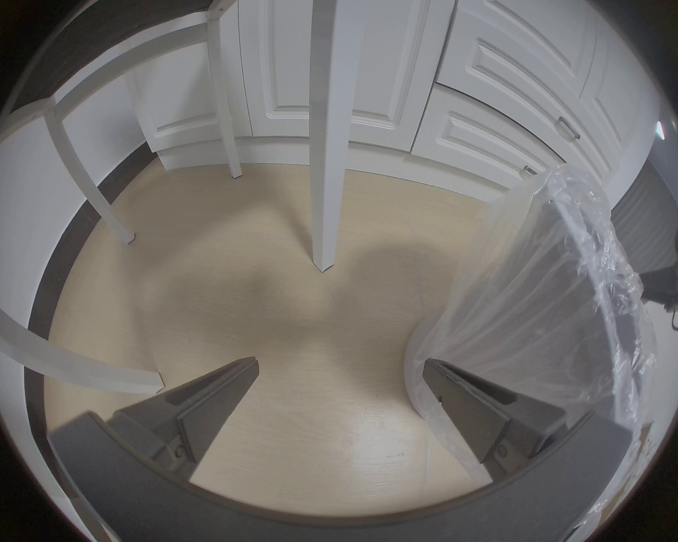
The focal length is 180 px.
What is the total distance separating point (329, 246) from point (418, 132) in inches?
14.39

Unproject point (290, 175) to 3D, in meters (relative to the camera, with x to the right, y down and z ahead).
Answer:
(-0.125, -0.248, 0.433)

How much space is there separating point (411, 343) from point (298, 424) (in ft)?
0.621

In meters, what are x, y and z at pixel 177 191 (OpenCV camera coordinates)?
(-0.456, -0.226, 0.384)

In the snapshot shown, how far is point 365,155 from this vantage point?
0.424 meters

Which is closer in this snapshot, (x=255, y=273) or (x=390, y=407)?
(x=390, y=407)

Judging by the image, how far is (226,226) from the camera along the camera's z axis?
13.05 inches

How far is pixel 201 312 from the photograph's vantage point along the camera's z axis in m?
0.241

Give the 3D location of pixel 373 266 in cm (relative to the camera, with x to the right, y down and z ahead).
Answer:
(5.9, -0.9, 31.2)

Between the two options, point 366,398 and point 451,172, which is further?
point 451,172

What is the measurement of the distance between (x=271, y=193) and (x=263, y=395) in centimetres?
39.6

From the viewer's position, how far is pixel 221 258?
293 mm

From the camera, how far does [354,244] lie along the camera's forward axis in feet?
1.091

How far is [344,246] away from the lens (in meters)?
0.328

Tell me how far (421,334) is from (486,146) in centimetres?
48.5

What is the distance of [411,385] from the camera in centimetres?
21.3

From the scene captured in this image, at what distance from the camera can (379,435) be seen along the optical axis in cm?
18.3

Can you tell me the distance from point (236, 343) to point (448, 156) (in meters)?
0.599

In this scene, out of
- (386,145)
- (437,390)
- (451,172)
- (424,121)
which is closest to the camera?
(437,390)

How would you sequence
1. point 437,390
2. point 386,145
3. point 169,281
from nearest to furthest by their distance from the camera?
point 437,390, point 169,281, point 386,145

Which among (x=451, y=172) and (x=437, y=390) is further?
(x=451, y=172)

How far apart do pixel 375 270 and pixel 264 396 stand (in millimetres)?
252

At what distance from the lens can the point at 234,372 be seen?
0.073 metres
